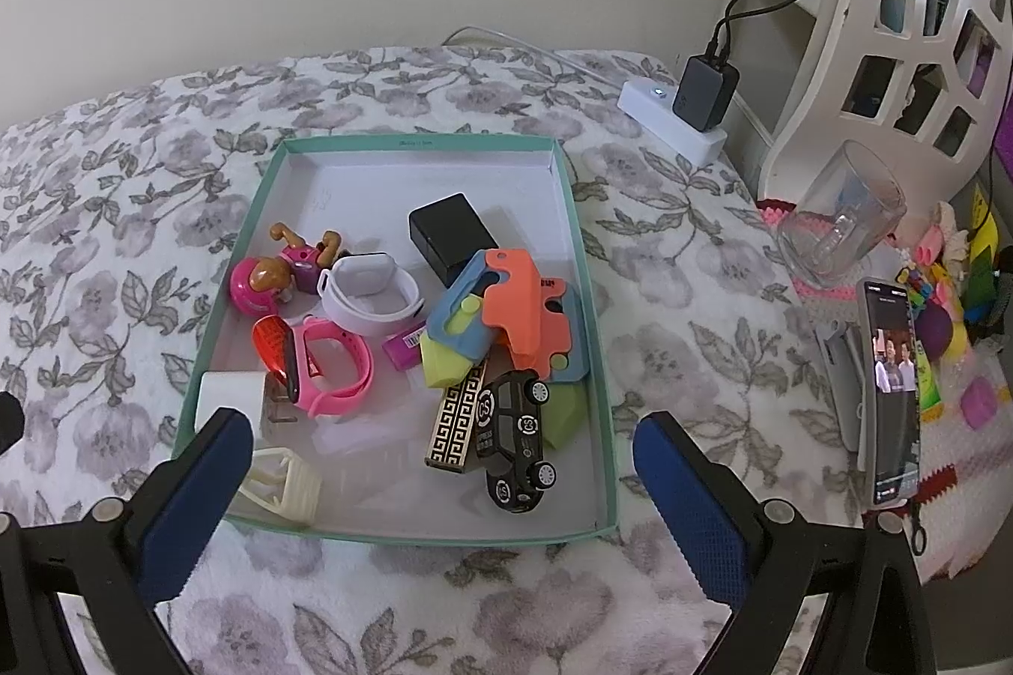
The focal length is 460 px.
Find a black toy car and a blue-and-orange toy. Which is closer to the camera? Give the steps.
Black toy car: pixel (507, 434), depth: about 21.0 cm
Blue-and-orange toy: pixel (499, 302), depth: about 25.0 cm
Compare the depths: 21.0 < 25.0
Answer: black toy car
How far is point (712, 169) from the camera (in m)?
0.385
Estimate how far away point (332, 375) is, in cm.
27.0
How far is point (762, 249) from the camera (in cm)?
32.3
